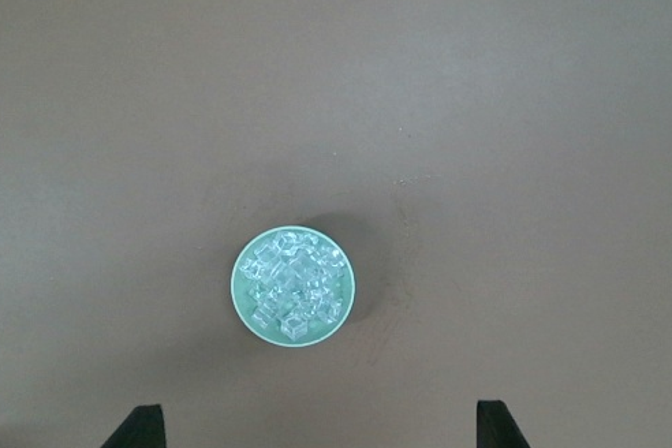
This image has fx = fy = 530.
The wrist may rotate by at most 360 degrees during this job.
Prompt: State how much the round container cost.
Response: Can't tell from the photo

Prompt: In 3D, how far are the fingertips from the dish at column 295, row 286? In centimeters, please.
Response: I estimate 42.5 cm.

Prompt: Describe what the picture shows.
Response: A round, pale green container filled with clear cubes sits on a plain grey-brown surface, with two dark gripper tips at the bottom edge.

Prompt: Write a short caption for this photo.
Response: Clear cubes in a round container

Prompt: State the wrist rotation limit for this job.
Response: The wrist rotation limit is 360 degrees.

